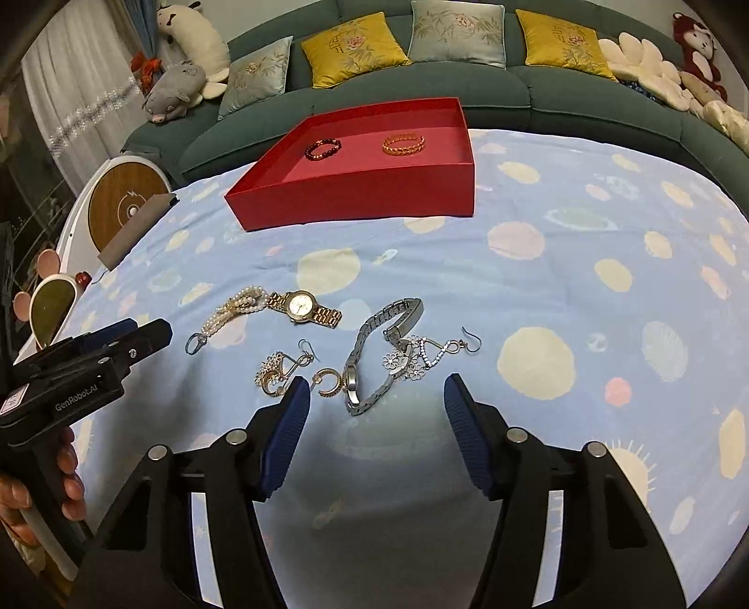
grip width for the silver-banded wristwatch near (409,309):
3.3 centimeters
Euclidean the planet-print cloth near (597,271)–the silver-banded wristwatch near (409,309):
14.5 centimeters
range to the planet-print cloth:
16.5 centimeters
sensor-to-gold watch distance:
19.7 centimeters
